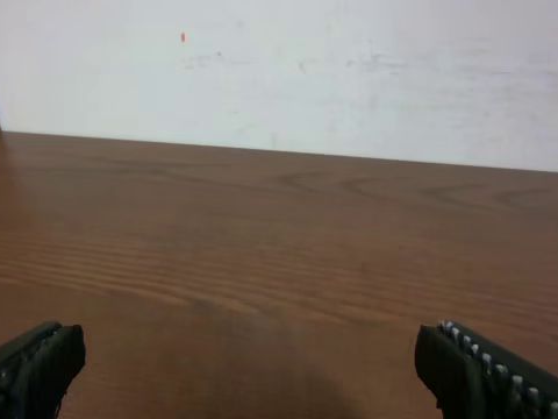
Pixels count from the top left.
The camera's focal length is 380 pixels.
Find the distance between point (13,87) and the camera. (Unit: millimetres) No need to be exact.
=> Around 575 millimeters
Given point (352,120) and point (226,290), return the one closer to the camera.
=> Point (226,290)
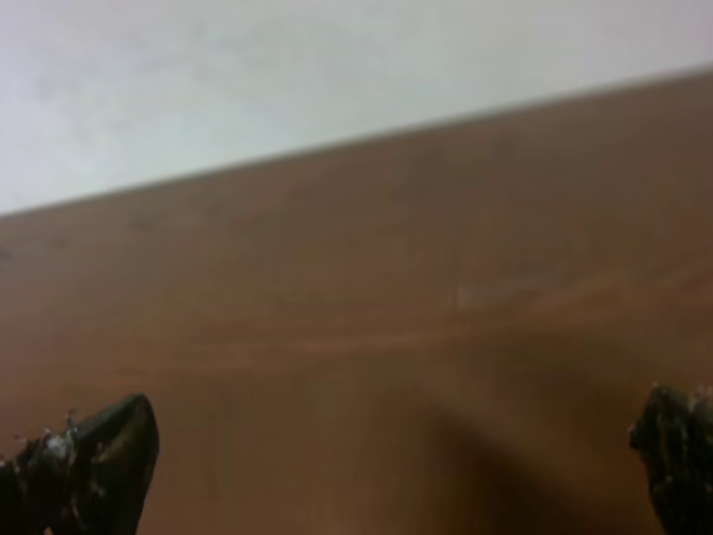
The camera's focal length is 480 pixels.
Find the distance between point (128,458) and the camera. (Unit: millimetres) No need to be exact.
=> Around 87 millimeters
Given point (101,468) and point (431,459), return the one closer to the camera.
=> Point (101,468)
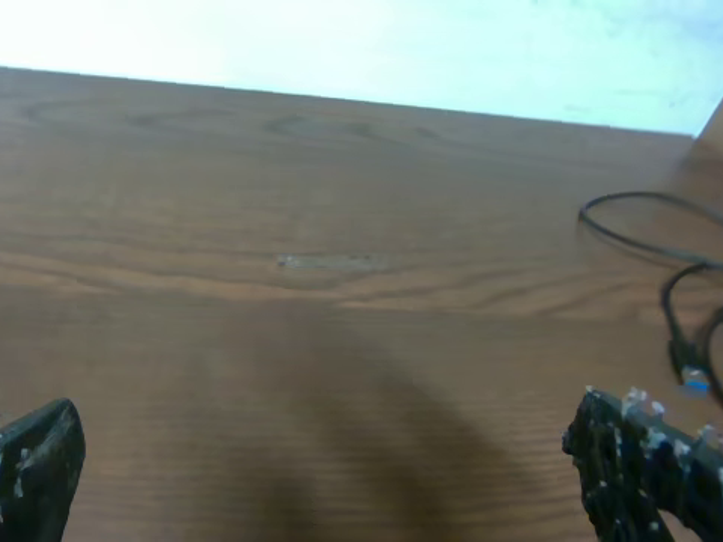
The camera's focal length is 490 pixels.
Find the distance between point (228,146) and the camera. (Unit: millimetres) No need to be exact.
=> Around 460 millimeters
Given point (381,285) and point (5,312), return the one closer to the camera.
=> Point (5,312)
